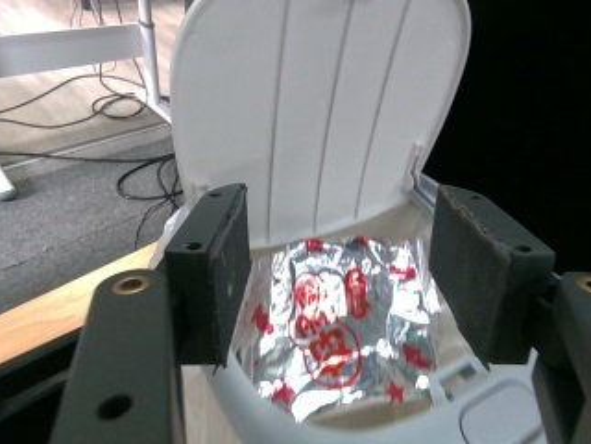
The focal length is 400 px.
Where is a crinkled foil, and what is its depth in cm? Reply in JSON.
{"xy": [333, 346], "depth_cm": 23.9}
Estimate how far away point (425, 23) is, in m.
0.206
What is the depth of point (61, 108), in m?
1.828
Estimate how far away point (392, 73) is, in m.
0.216
